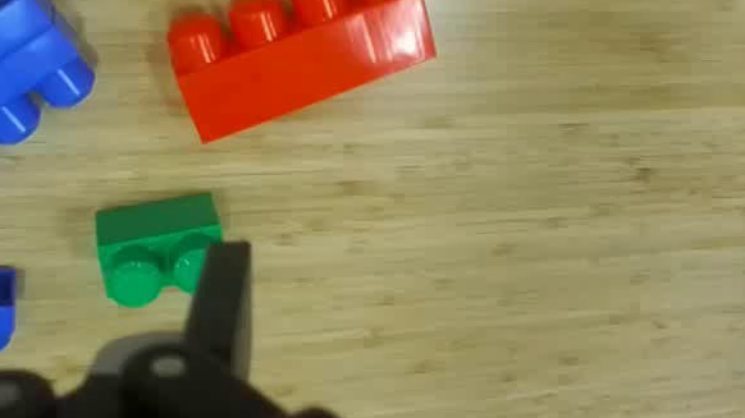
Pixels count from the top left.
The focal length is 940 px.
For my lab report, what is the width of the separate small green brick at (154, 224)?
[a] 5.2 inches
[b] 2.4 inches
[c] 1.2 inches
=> b
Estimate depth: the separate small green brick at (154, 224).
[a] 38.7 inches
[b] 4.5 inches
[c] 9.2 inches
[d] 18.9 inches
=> d
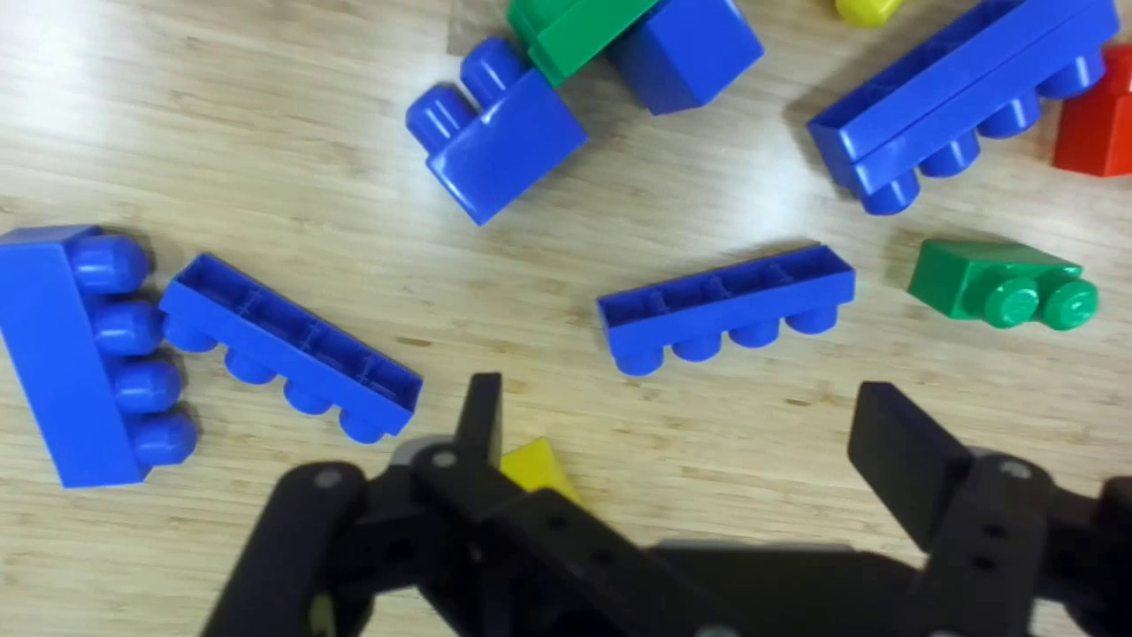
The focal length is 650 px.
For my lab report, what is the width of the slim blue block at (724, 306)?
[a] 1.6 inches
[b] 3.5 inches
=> a
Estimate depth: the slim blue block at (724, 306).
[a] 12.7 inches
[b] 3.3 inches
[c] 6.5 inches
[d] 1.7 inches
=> a
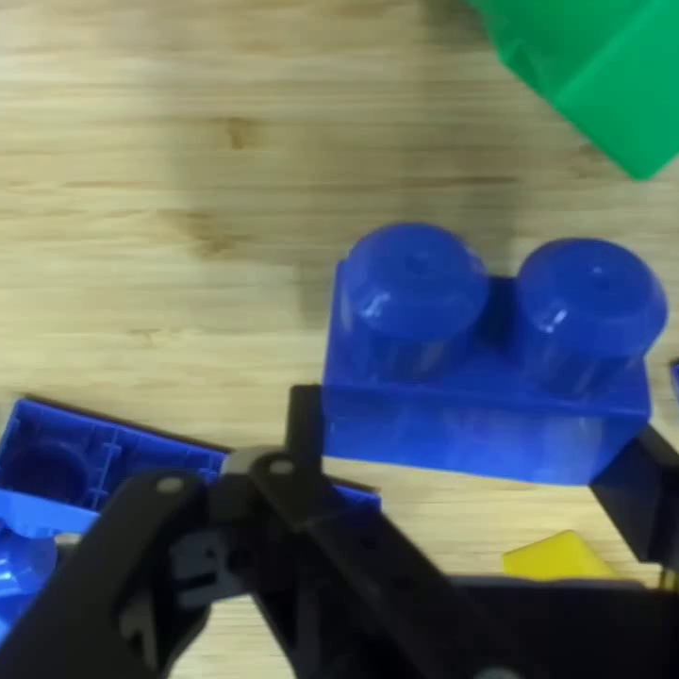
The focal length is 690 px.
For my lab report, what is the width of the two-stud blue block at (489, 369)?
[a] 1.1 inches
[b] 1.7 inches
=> b
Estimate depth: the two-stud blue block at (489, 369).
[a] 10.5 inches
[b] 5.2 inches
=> b
